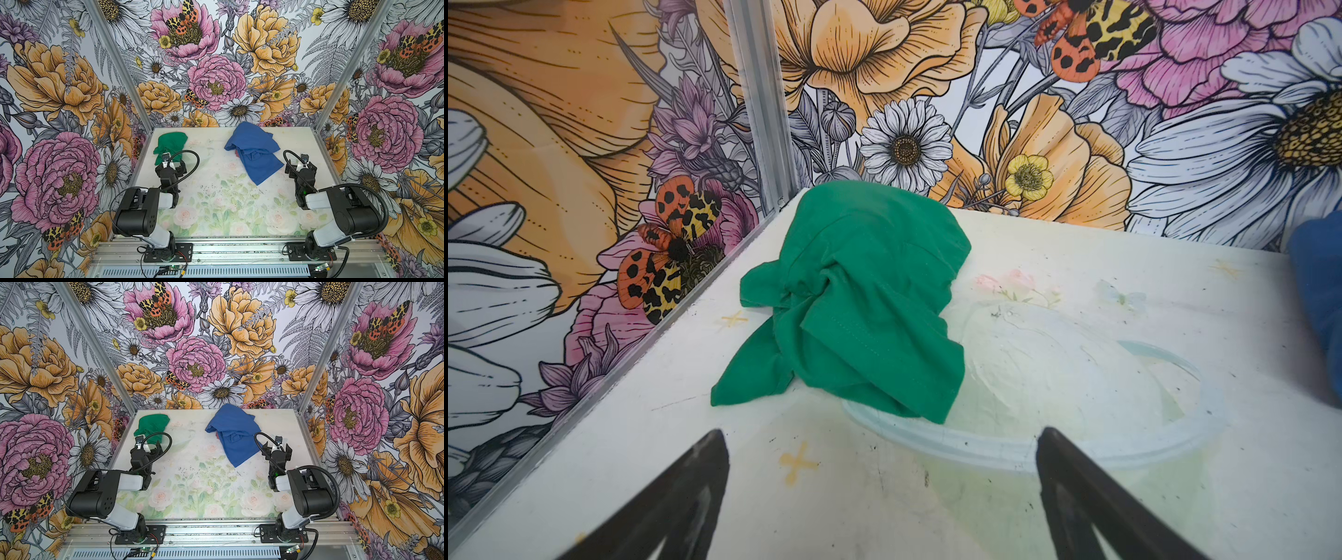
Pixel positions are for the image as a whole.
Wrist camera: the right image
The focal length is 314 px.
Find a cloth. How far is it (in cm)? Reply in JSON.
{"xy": [854, 301], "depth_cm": 20.5}
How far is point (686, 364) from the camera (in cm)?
24.4
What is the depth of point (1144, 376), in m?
0.24
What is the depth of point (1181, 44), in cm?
31.1
